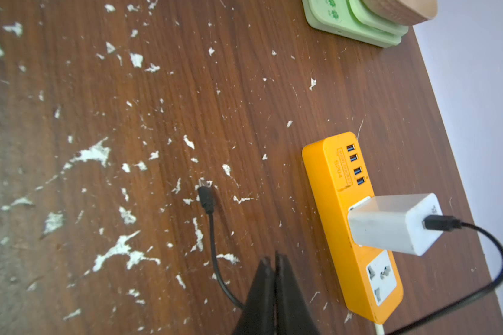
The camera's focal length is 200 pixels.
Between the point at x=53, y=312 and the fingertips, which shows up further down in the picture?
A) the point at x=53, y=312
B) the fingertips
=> A
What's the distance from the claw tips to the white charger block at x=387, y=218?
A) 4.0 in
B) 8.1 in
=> A
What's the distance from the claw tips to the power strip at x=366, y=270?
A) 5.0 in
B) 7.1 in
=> A
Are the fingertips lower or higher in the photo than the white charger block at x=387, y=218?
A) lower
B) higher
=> A
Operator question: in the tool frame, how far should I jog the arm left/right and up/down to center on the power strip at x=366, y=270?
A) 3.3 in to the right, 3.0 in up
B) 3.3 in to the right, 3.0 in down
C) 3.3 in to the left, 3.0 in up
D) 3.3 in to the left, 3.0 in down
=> B
